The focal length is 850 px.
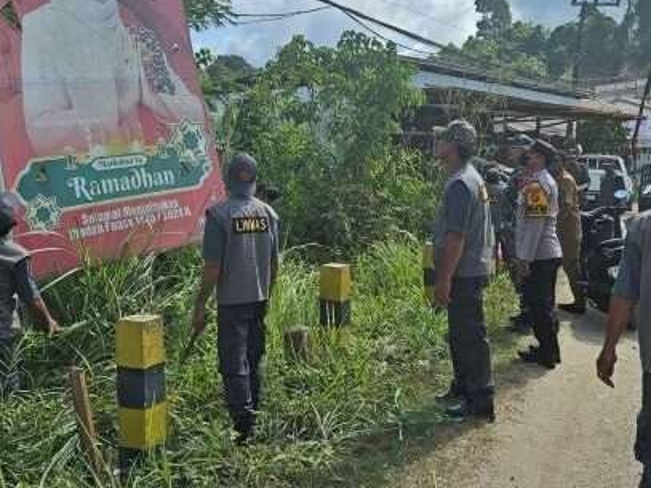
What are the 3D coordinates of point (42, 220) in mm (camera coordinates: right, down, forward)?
(-1792, -151, 5397)

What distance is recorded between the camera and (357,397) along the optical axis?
5.51 metres

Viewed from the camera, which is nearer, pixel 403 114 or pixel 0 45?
pixel 0 45

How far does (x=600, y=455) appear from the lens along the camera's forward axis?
4.97 meters

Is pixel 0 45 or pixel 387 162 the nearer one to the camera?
pixel 0 45

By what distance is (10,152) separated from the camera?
5.24m

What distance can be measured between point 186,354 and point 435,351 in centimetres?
229

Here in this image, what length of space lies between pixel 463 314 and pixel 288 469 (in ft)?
5.22

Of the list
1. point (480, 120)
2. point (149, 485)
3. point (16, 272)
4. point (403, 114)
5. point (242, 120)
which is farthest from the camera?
point (480, 120)

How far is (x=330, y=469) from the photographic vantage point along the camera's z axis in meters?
4.62

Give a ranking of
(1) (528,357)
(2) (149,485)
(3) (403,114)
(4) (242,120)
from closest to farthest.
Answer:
1. (2) (149,485)
2. (1) (528,357)
3. (4) (242,120)
4. (3) (403,114)

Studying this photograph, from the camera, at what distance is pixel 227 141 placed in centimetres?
1010

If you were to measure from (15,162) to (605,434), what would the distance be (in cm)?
404

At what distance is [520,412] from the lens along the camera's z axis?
5731 millimetres

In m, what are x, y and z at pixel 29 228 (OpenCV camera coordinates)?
(-1.85, -0.10, 5.33)

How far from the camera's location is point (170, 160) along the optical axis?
6482 millimetres

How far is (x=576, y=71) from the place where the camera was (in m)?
39.9

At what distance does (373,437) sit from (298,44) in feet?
22.8

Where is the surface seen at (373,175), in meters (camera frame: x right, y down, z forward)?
(0.61, -0.87, 10.86)

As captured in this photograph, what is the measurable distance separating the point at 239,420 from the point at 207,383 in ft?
1.87

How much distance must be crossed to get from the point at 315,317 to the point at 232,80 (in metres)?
4.41

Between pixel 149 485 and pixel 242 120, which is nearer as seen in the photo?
pixel 149 485

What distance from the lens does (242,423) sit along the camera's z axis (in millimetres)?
4917
